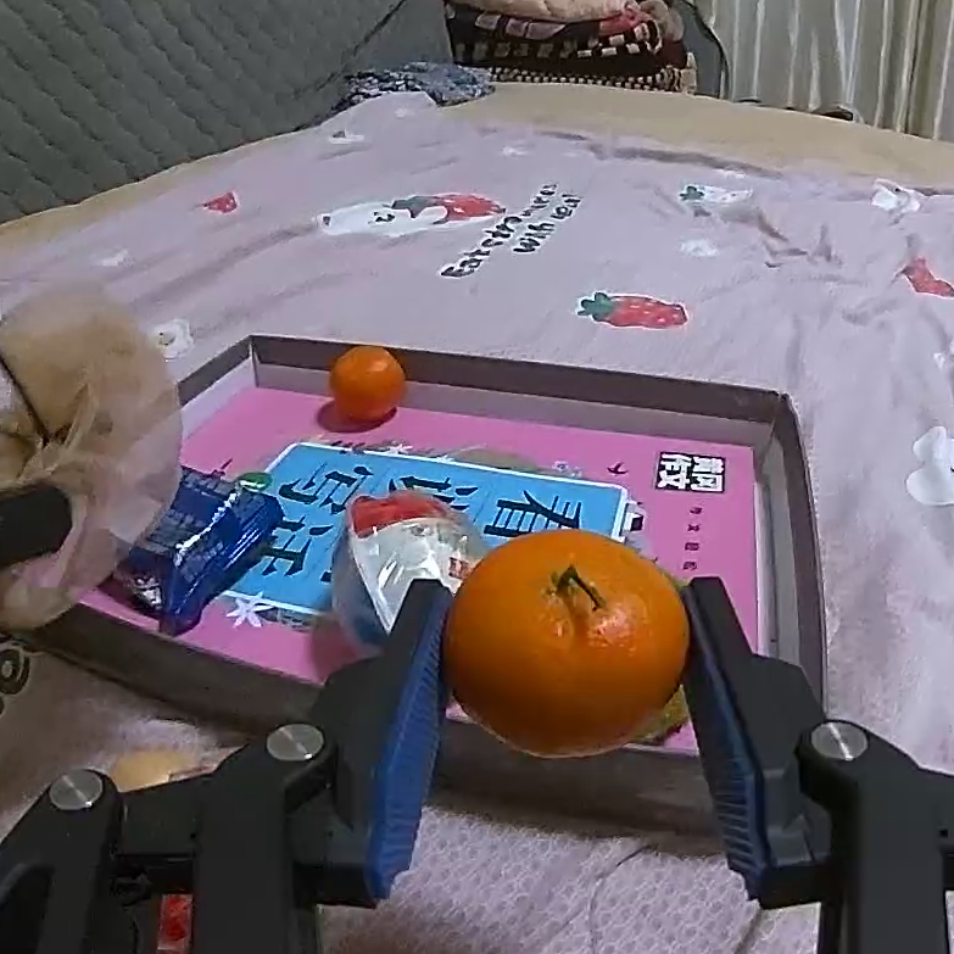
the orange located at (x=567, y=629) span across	0.03 m.
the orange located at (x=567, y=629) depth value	0.10 m.
